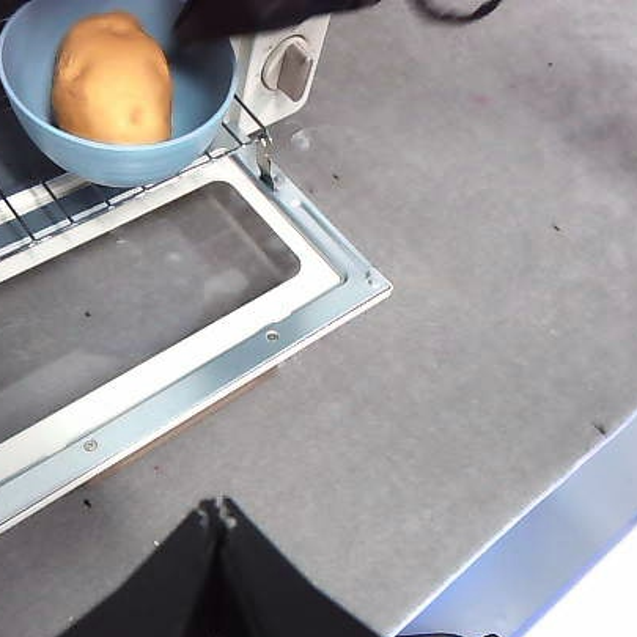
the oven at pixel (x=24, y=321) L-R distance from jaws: Left: 120 mm.
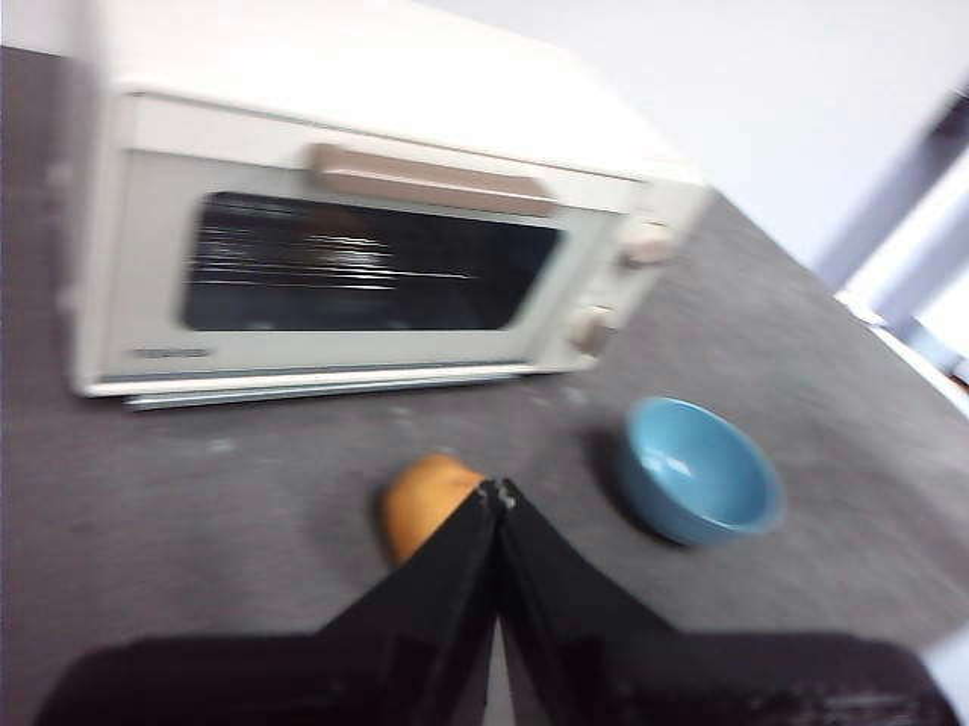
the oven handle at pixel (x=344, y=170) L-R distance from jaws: Left: 68 mm.
